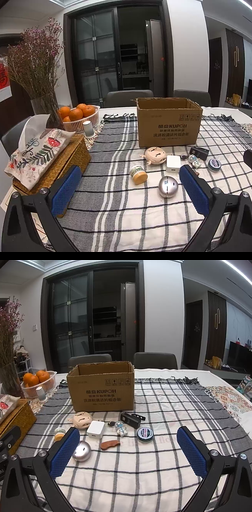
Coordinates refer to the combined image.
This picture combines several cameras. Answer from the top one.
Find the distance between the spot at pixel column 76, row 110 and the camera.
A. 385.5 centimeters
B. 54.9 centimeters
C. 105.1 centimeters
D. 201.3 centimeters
B
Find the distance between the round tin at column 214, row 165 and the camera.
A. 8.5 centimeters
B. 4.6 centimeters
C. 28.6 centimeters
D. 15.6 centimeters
C
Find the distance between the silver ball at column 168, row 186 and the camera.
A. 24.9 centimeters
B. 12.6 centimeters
A
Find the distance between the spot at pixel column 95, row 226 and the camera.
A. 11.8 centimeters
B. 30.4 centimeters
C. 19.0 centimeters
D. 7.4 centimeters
C
